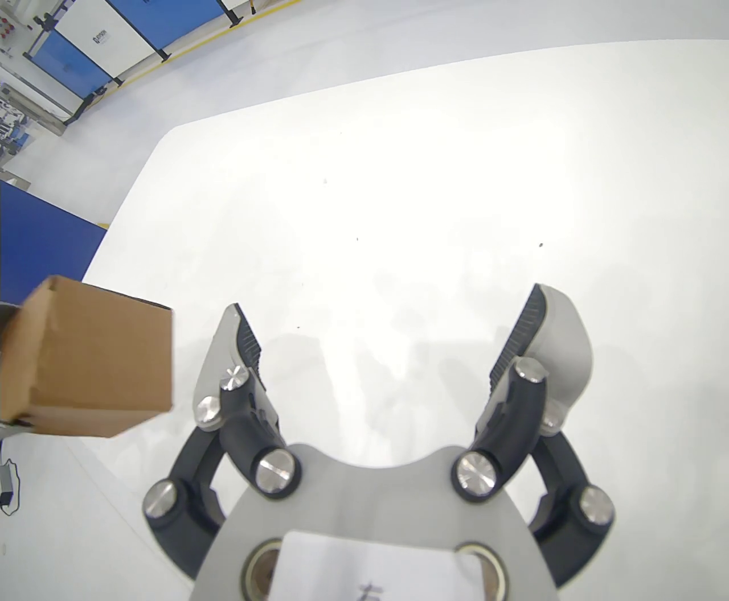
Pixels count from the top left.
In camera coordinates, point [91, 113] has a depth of 380.3cm.
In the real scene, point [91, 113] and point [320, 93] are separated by 615.1cm, point to point.
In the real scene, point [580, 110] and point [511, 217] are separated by 12.9cm, point to point.
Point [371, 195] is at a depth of 30.8cm.
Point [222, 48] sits 250.5cm from the camera.
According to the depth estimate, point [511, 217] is 23.8cm from the camera.
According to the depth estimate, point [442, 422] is 20.2cm from the camera.
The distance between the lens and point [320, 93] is 42.1cm.
